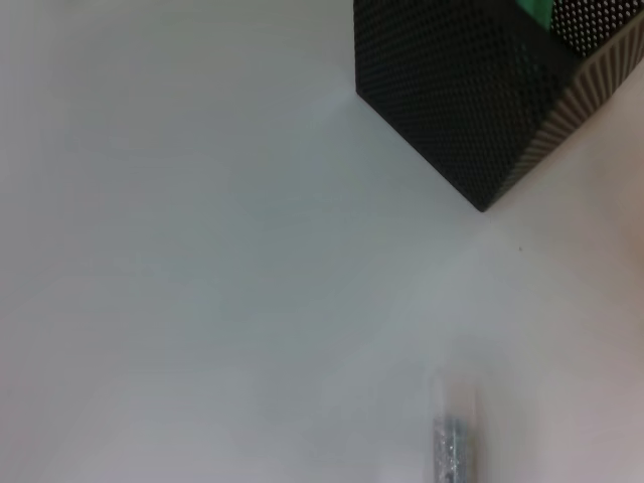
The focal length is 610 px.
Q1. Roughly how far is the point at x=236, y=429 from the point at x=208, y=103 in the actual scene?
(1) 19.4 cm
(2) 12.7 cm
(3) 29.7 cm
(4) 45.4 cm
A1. (2)

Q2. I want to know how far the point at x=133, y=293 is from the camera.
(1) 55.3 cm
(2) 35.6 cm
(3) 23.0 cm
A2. (3)

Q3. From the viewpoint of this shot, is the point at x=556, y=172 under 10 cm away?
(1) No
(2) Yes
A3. (1)

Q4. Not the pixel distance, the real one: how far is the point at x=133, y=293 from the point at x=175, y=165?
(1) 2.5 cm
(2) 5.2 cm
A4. (2)

